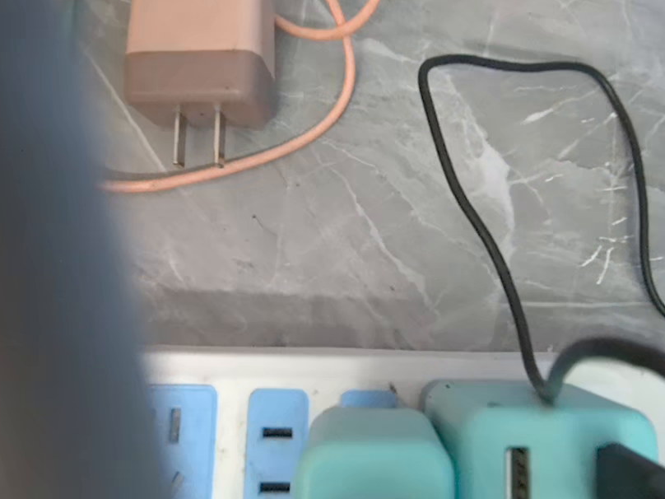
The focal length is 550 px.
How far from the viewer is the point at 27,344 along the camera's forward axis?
182 mm

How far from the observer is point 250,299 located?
0.605ft

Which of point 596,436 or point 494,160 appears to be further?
point 494,160

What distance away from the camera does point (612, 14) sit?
198mm

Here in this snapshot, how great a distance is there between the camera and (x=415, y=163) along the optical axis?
190mm

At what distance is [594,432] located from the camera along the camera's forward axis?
107mm

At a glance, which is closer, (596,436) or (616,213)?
(596,436)

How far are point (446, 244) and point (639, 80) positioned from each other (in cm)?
9.4

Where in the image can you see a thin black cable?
(463, 198)

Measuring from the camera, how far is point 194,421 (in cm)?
15.1

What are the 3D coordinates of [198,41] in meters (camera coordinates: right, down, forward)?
(-0.039, -0.057, 0.166)

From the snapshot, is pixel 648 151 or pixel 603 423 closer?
pixel 603 423

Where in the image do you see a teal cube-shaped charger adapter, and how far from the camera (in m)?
(374, 477), 0.088 m

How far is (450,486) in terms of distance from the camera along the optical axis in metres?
0.088

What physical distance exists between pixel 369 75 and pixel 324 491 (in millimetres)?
143

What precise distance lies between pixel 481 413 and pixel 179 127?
0.402ft

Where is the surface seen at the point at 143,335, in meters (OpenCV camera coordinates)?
(-0.059, 0.025, 0.183)

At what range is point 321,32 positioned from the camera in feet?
0.594

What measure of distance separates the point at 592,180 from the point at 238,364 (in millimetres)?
133
